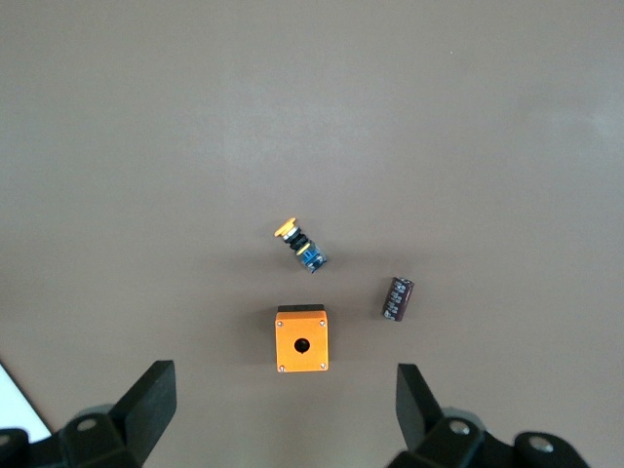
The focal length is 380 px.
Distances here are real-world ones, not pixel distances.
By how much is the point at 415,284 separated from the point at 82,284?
19.92 inches

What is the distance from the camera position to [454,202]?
565mm

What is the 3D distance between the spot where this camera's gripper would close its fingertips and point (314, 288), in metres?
0.41

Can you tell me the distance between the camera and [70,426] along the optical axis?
0.376 ft

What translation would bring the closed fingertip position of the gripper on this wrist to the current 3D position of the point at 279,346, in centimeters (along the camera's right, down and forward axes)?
(-3.8, 9.4, 35.8)

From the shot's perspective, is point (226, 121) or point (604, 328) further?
point (604, 328)

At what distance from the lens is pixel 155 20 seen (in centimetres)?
51.5

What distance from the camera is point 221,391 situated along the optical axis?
595 mm

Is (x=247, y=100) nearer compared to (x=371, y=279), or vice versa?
(x=247, y=100)

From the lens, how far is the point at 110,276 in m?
0.56

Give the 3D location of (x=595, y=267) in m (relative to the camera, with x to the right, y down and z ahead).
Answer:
(0.441, 0.050, 0.587)

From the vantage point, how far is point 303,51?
0.53 m

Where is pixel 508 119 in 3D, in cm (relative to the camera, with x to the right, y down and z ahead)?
(28.5, -17.1, 55.0)

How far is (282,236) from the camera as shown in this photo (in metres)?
0.54

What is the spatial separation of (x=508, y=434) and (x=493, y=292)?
24.8 cm

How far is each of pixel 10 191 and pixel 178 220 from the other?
0.804 ft

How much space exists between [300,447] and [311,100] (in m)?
0.54

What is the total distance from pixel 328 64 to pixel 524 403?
61.7 cm

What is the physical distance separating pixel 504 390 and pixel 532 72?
0.49 m

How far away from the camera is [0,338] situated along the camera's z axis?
1.874ft

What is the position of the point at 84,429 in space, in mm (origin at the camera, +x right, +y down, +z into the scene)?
(-63, 53, 103)

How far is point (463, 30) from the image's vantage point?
1.742 ft

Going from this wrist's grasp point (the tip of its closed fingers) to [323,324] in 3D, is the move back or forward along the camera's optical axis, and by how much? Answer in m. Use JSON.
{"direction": "forward", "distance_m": 0.356}

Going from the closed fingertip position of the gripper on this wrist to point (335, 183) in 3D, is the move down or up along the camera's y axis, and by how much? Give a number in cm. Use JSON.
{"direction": "up", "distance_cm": 13.6}

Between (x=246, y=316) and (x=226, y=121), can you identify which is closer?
(x=226, y=121)
